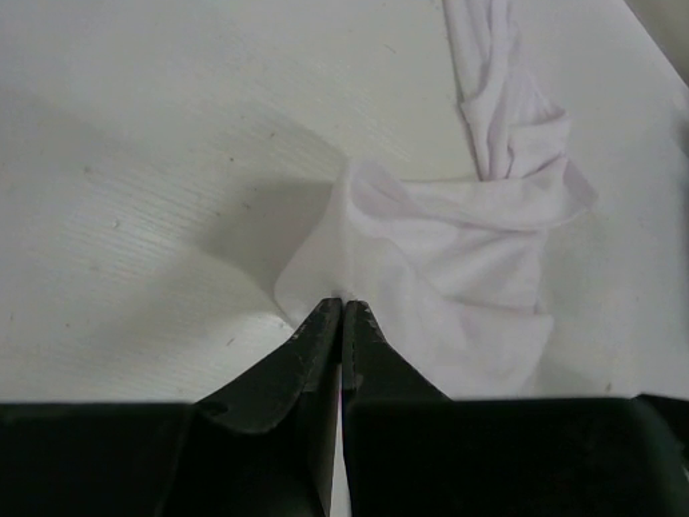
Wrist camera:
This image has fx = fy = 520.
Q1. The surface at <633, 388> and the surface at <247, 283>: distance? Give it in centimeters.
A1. ~42.2cm

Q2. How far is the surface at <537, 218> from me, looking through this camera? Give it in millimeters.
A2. ~398mm

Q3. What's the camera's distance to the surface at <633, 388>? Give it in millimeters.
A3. ~498mm

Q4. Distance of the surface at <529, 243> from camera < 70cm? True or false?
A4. true

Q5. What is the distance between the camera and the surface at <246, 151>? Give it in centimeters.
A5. ~26.7cm

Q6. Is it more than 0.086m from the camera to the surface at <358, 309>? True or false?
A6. true

